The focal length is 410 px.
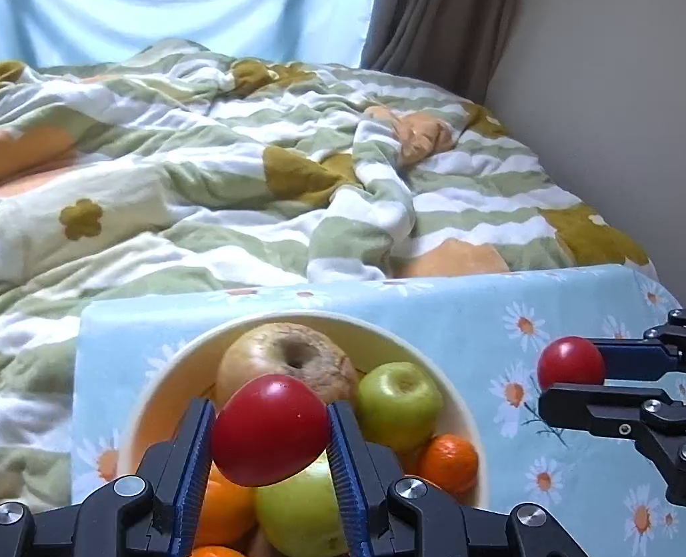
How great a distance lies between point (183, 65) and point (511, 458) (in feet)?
3.413

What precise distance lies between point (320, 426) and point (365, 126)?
74.5 cm

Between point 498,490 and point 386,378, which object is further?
point 498,490

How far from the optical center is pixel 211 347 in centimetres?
21.9

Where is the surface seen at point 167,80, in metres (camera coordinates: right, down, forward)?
(-0.375, -0.457, 0.793)

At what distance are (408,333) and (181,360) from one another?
0.548ft

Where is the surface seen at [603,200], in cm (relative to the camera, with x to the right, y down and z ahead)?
(72.9, -22.3, 95.9)

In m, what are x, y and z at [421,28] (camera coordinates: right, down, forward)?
(0.297, -0.833, 1.185)

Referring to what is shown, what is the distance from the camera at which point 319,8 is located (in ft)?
3.942

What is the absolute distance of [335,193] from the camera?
0.595 meters

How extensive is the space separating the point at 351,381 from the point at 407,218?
448 mm

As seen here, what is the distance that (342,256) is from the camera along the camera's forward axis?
1.625 feet

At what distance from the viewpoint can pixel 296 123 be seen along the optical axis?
84.3 cm

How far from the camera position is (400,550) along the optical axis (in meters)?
0.064

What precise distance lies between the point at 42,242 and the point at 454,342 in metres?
0.531

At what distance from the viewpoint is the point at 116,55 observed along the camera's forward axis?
1046 mm

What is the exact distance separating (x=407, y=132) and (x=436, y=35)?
2.236ft

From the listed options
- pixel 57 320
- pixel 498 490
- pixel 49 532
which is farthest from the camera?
pixel 57 320

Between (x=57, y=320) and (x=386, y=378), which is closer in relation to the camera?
(x=386, y=378)

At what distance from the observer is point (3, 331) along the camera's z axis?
0.380 meters

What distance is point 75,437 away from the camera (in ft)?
0.617

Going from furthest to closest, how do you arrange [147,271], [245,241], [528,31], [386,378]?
[528,31], [245,241], [147,271], [386,378]

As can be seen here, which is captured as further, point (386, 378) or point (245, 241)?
point (245, 241)
